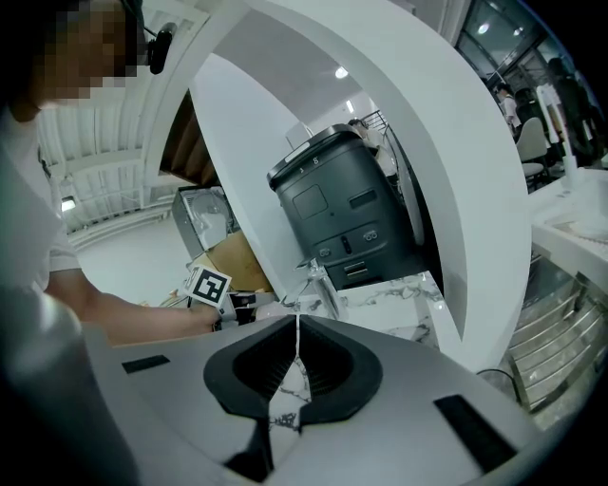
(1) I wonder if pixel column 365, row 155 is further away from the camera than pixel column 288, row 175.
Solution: no
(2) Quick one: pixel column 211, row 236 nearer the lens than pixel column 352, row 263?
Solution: no
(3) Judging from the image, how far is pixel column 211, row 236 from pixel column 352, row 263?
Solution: 1.428 meters
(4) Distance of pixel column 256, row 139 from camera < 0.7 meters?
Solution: no
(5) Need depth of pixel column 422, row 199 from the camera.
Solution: 0.598 meters
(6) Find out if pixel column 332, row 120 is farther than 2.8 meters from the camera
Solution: yes
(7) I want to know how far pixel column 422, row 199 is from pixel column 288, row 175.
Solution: 0.703 meters
